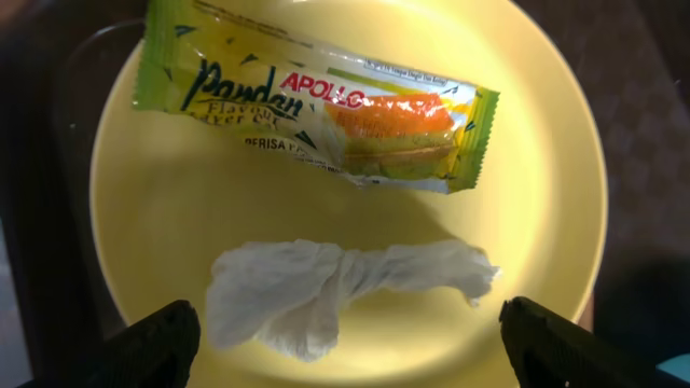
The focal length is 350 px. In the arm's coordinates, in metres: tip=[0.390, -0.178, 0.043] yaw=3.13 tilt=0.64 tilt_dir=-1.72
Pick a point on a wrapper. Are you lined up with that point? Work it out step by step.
Wrapper: pixel (323, 108)
Where the gripper would land, going straight down: (336, 306)
Offset right in the image ≈ -0.006 m
Offset up in the image ≈ 0.074 m
Image right, in the arm's axes = (cos(yaw), sin(yaw)) = (cos(3.13), sin(3.13)) = (-1.000, 0.012)
Image up, in the arm's axes = (-sin(yaw), cos(yaw)) = (-0.012, -1.000)
Move = offset right × image right + offset up × image up = -0.006 × (-1.000, 0.012) + 0.074 × (-0.012, -1.000) = (0.005, -0.074) m
New position = tip + move = (0.390, -0.178) + (0.005, -0.074) = (0.395, -0.252) m
Distance to move = √(0.005² + (-0.074)²) = 0.074 m
Lined up (within 0.02 m)? 0.074 ≥ 0.02, so no
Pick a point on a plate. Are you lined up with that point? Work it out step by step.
Plate: pixel (546, 162)
Where the gripper would land, going straight down: (336, 306)
Offset right in the image ≈ 0.086 m
Offset up in the image ≈ 0.056 m
Image right, in the arm's axes = (cos(yaw), sin(yaw)) = (cos(3.13), sin(3.13)) = (-1.000, 0.012)
Image up, in the arm's axes = (-sin(yaw), cos(yaw)) = (-0.012, -1.000)
Move = offset right × image right + offset up × image up = 0.086 × (-1.000, 0.012) + 0.056 × (-0.012, -1.000) = (-0.087, -0.055) m
New position = tip + move = (0.390, -0.178) + (-0.087, -0.055) = (0.303, -0.233) m
Distance to move = √((-0.087)² + (-0.055)²) = 0.103 m
Lined up (within 0.02 m)? 0.103 ≥ 0.02, so no
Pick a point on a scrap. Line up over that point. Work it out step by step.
Scrap: pixel (323, 289)
Where the gripper would land, going straight down: (336, 306)
Offset right in the image ≈ -0.005 m
Offset up in the image ≈ 0.006 m
Image right, in the arm's axes = (cos(yaw), sin(yaw)) = (cos(3.13), sin(3.13)) = (-1.000, 0.012)
Image up, in the arm's axes = (-sin(yaw), cos(yaw)) = (-0.012, -1.000)
Move = offset right × image right + offset up × image up = -0.005 × (-1.000, 0.012) + 0.006 × (-0.012, -1.000) = (0.005, -0.006) m
New position = tip + move = (0.390, -0.178) + (0.005, -0.006) = (0.395, -0.184) m
Distance to move = √(0.005² + (-0.006)²) = 0.008 m
Lined up to begin with (within 0.02 m)? 0.008 < 0.02, so yes
